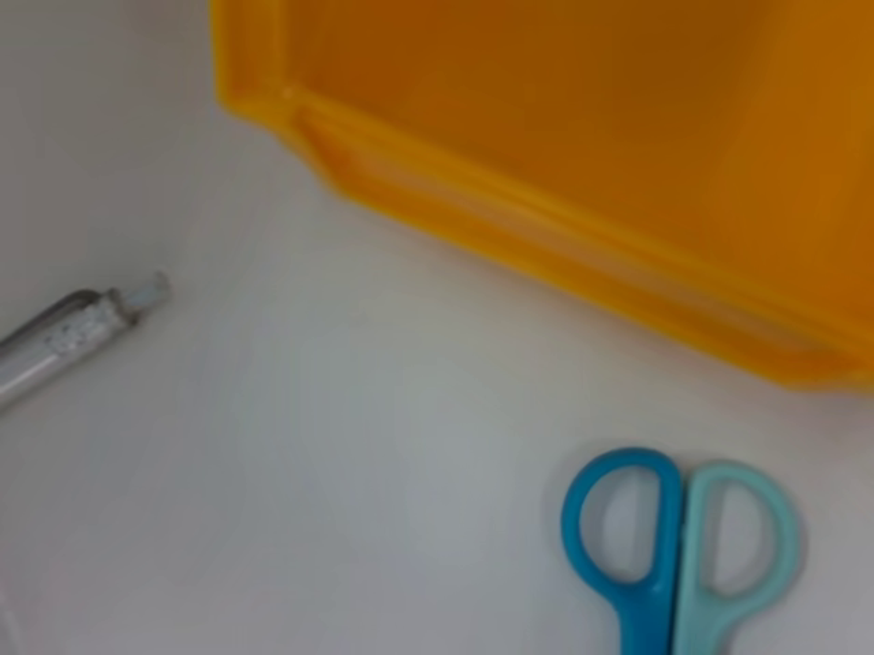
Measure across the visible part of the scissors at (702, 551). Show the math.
Actual span ≈ 5.3 cm
Edge pixels: (566, 551), (799, 551)
Span in pixels = 799 - 566 = 233 px
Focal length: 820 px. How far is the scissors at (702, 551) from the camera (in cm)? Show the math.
Depth = focal length × actual span / span in pixels = 820 × 5.3 / 233 = 18.7 cm
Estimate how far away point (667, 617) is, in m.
0.188
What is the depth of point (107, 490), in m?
0.206
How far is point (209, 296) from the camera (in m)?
0.212
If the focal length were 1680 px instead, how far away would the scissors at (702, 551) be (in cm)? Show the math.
Depth = focal length × actual span / span in pixels = 1680 × 5.3 / 233 = 38.2 cm
